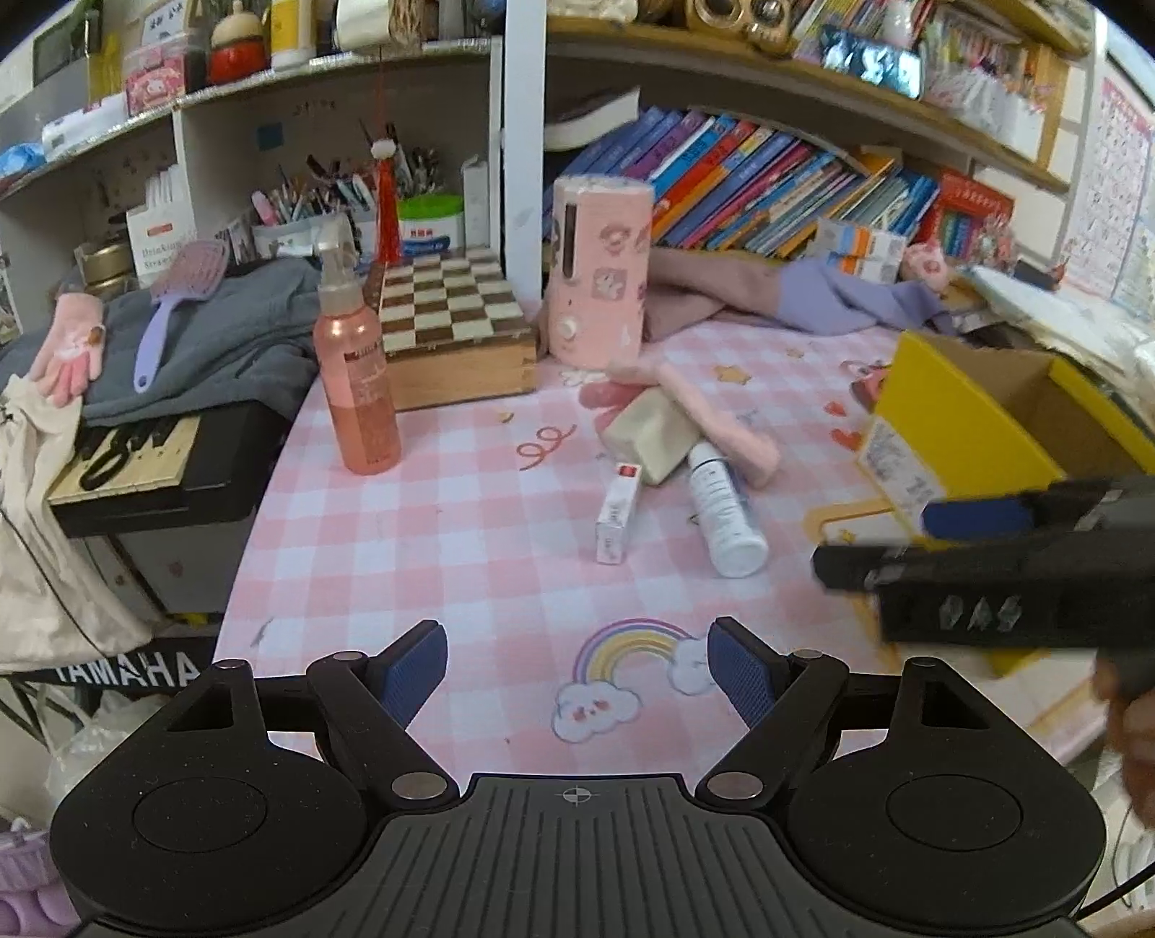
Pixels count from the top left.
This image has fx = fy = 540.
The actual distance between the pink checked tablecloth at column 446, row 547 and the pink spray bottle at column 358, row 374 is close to 11.9 cm.
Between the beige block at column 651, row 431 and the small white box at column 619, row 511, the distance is 6.7 cm.
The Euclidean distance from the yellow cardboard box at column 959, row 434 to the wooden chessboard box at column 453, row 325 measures 39.0 cm.
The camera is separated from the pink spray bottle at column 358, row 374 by 30.4 cm.
